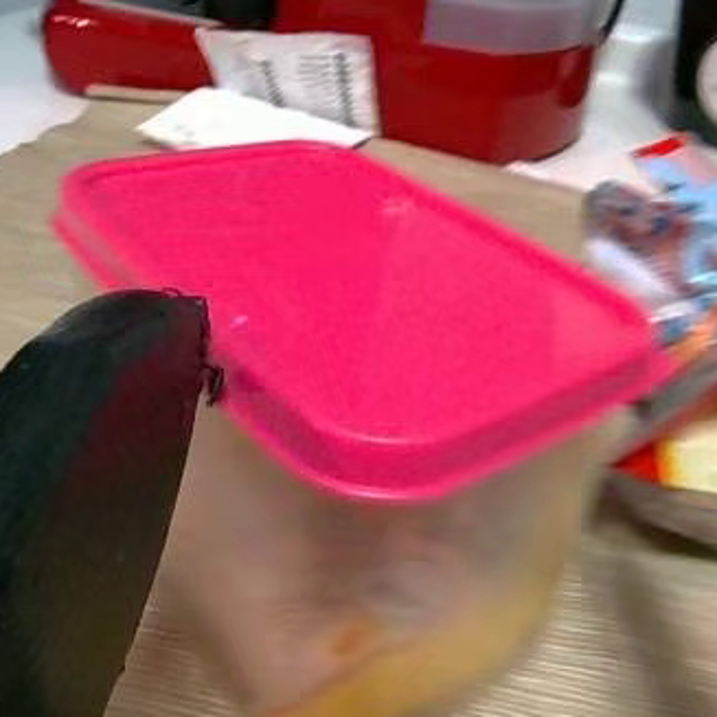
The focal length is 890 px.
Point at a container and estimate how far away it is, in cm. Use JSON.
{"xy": [378, 310], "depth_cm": 13.2}
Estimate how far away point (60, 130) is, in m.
0.351
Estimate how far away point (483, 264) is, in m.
0.150
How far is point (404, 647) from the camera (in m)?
0.137
